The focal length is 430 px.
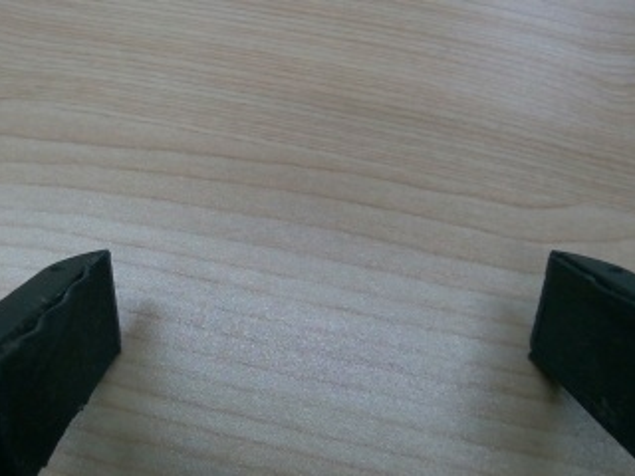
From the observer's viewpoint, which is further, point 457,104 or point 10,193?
point 457,104

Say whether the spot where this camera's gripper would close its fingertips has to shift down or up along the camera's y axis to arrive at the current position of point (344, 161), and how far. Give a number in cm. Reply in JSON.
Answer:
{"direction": "up", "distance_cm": 2.7}

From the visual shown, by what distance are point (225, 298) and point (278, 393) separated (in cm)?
2.5

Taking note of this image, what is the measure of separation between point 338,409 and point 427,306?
0.103ft

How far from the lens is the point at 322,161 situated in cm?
11.9

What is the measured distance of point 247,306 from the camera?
0.099m

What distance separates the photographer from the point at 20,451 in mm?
55

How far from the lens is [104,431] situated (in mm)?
85

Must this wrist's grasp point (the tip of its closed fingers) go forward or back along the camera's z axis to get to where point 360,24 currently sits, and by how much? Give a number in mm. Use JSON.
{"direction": "forward", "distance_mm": 34}

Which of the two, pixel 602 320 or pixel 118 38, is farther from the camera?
pixel 118 38

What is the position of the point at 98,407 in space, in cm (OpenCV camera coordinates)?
(-4.6, 3.5, 8.6)

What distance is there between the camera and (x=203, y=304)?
0.098 metres

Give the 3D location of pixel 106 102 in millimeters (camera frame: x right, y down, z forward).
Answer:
(-64, -41, 125)

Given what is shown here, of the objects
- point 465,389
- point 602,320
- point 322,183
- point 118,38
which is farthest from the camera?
point 118,38

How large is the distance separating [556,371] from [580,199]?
5.4 cm

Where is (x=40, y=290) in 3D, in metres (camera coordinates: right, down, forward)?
(-0.043, 0.008, 0.064)

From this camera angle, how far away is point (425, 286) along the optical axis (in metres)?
0.104

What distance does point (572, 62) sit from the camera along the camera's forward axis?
0.143 meters

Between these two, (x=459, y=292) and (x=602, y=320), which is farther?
(x=459, y=292)

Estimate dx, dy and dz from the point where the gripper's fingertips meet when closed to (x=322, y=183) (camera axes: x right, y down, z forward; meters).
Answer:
(0.001, -0.021, 0.003)

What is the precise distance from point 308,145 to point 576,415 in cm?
8.9

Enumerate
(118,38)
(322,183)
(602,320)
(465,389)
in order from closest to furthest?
1. (602,320)
2. (465,389)
3. (322,183)
4. (118,38)

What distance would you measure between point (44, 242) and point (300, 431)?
7.7 centimetres

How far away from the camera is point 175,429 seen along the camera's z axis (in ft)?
0.281

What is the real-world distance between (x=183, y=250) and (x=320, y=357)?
4.2 cm

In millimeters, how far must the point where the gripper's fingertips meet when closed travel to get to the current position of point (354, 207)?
17

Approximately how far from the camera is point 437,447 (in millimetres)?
88
